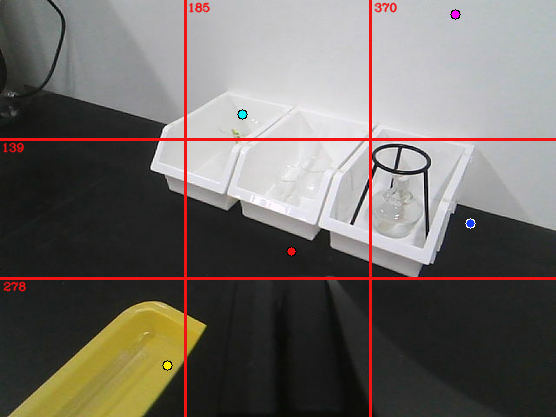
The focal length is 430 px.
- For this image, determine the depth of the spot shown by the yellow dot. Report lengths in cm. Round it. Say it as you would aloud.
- forty-nine centimetres
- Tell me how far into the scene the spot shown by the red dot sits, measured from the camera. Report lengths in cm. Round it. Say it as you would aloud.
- sixty-five centimetres
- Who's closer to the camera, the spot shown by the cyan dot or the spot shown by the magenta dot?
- the spot shown by the magenta dot
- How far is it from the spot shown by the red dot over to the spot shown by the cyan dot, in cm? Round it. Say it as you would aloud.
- thirty-four centimetres
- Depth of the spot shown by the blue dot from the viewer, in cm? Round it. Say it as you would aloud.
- seventy centimetres
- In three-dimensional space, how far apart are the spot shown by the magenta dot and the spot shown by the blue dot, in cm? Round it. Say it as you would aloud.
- thirty-two centimetres
